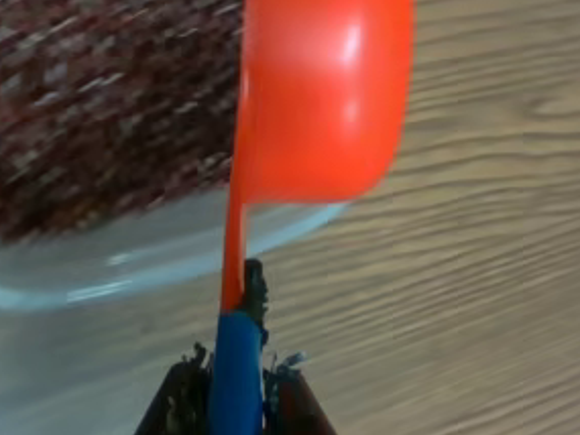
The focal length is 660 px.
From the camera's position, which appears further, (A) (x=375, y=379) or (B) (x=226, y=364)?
(A) (x=375, y=379)

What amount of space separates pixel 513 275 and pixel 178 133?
0.216 meters

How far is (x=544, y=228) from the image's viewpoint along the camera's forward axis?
1.241ft

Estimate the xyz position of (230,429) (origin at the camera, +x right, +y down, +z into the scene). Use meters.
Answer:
(-0.006, 0.023, 0.073)

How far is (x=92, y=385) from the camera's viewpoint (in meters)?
0.290

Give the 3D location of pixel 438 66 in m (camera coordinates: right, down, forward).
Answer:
(0.074, -0.077, 0.331)

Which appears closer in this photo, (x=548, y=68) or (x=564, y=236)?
(x=548, y=68)

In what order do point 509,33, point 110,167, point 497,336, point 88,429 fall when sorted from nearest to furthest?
point 110,167 → point 88,429 → point 509,33 → point 497,336

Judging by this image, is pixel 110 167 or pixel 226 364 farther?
pixel 110 167

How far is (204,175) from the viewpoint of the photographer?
26.2cm

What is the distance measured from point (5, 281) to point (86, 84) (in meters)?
0.078

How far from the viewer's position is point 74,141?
9.33 inches

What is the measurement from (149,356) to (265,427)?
23.0 cm

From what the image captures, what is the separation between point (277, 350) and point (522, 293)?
0.148m

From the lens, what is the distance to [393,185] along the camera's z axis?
333 millimetres

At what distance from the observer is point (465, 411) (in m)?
0.378

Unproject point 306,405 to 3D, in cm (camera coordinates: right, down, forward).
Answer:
(0.2, 2.2, 8.1)

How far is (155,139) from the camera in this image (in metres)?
0.252

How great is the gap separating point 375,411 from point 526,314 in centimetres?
10.4

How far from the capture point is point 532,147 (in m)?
0.364

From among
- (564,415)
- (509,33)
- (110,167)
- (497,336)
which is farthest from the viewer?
(564,415)

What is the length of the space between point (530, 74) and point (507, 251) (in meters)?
0.097

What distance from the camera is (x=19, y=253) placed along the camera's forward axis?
0.221m
